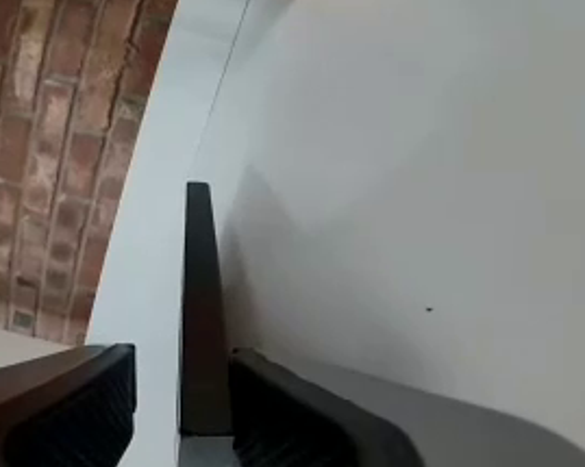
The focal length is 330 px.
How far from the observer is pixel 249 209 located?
230 millimetres

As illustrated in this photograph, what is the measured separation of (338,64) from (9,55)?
1.533 feet

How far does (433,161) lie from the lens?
11.2cm

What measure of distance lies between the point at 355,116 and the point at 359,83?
1.7cm

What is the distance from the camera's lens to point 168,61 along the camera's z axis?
346mm

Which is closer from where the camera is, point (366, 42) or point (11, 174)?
point (366, 42)

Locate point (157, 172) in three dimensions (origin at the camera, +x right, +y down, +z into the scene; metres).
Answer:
(-0.175, -0.080, 0.405)

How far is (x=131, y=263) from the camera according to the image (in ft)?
1.494

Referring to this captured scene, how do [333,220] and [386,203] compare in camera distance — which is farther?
[333,220]

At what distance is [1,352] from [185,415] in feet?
1.857

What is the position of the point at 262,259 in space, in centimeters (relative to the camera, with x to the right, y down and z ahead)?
(-1.8, 1.6, 20.0)

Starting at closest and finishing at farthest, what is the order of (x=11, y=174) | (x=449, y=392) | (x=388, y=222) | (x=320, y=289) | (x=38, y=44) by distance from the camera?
1. (x=449, y=392)
2. (x=388, y=222)
3. (x=320, y=289)
4. (x=38, y=44)
5. (x=11, y=174)

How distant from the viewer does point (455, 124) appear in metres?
0.106

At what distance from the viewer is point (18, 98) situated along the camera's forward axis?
1.122 feet

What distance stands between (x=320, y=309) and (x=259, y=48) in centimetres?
23.7

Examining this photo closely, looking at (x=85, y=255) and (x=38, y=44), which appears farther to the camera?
(x=85, y=255)

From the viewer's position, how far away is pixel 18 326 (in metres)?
0.514

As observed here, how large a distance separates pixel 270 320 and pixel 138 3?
1.474 feet

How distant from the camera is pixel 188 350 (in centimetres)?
9.8

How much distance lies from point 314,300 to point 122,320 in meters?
0.462

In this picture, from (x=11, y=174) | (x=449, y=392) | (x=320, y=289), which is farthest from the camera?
(x=11, y=174)

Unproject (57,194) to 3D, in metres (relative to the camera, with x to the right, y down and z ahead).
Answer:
(-0.367, -0.056, 0.432)

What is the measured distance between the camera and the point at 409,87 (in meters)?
0.123
